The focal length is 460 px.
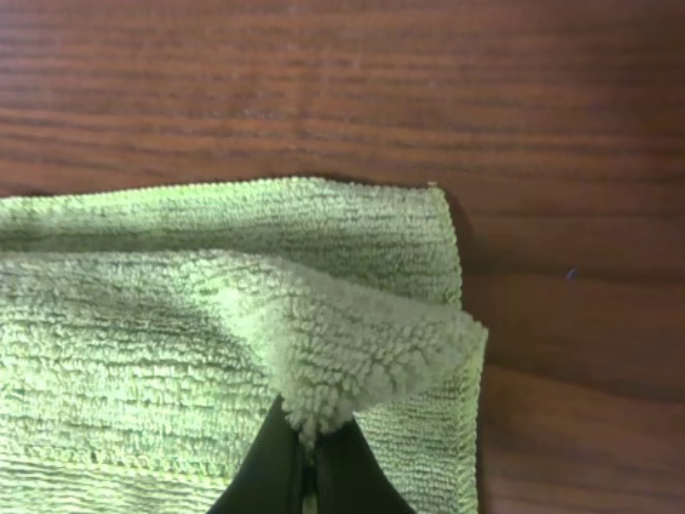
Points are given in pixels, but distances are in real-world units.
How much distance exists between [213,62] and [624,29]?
12.7cm

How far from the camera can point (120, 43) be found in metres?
0.162

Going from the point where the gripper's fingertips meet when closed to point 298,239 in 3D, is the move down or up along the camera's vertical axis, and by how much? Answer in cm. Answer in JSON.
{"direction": "up", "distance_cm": 4.0}

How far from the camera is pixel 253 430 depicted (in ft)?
0.414

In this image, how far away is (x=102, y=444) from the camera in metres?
0.132

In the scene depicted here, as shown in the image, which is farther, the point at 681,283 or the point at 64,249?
the point at 64,249

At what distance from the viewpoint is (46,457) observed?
0.134 metres

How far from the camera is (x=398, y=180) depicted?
0.142 m

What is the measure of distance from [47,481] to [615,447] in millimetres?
162

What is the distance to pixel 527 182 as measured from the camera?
0.452 feet

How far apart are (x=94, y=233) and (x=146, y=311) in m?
0.039

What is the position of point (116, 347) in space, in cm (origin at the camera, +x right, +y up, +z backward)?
(-6.7, -2.7, -13.2)

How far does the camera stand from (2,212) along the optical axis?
6.15 inches

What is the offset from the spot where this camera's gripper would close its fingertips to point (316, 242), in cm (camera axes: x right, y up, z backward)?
(0.0, 3.9, -4.6)

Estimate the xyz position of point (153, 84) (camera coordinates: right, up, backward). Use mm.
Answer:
(-67, 61, -157)

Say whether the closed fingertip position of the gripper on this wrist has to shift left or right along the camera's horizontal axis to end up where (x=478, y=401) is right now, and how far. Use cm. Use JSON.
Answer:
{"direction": "right", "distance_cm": 4.6}

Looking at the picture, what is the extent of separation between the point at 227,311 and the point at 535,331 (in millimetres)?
85

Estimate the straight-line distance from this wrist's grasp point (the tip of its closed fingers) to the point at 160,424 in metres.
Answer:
0.059

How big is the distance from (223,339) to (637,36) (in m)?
0.147

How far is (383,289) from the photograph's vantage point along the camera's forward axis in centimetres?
13.6

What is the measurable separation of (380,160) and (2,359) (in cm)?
13.2

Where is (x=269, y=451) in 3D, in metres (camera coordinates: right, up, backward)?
(-0.011, -0.029, -0.069)

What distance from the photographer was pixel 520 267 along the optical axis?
0.442 feet
